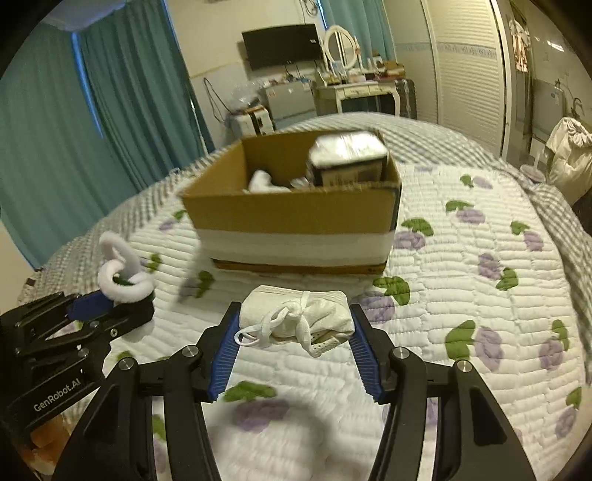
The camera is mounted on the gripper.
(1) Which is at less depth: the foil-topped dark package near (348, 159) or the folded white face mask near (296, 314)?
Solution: The folded white face mask, it seems.
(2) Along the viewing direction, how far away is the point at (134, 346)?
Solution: 0.237 m.
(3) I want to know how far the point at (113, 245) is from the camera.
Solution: That's 0.116 m.
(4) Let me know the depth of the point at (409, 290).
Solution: Maybe 0.209 m.
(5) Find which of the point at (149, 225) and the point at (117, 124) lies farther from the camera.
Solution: The point at (117, 124), by depth.
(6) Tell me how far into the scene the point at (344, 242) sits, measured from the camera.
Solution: The point at (344, 242) sits about 0.211 m away.
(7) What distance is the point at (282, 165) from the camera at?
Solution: Estimated at 0.356 m.
